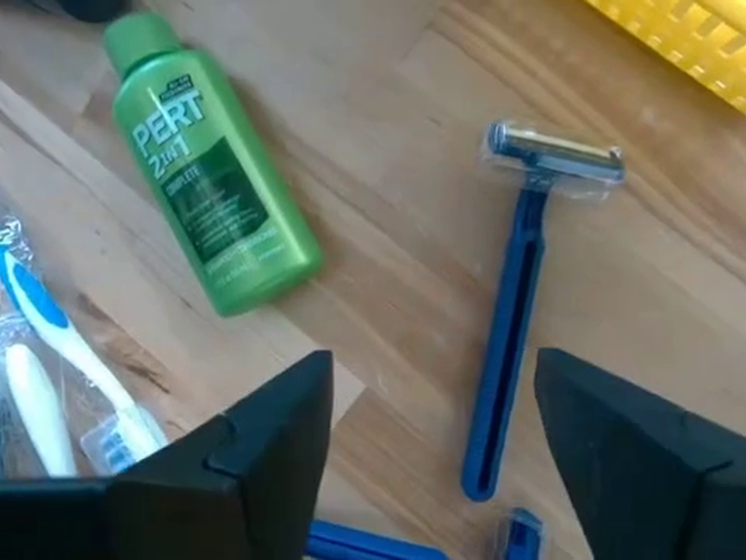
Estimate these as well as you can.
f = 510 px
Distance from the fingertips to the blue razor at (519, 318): 0.050 m.
